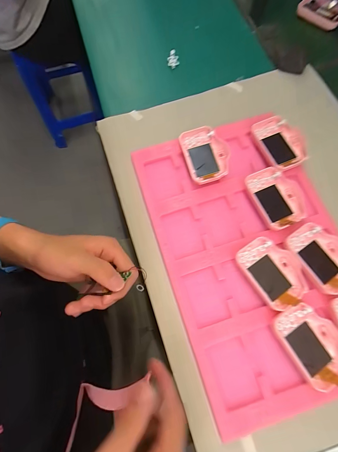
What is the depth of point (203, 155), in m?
0.354
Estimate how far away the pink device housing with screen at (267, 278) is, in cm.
30.9
